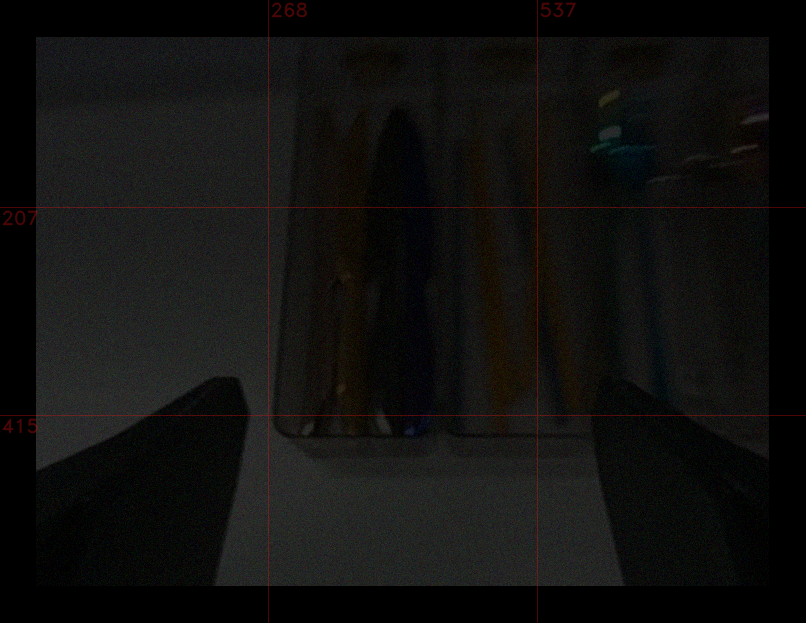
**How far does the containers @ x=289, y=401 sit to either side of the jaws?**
left: 70 mm

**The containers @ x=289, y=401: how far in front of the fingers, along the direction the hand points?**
~148 mm

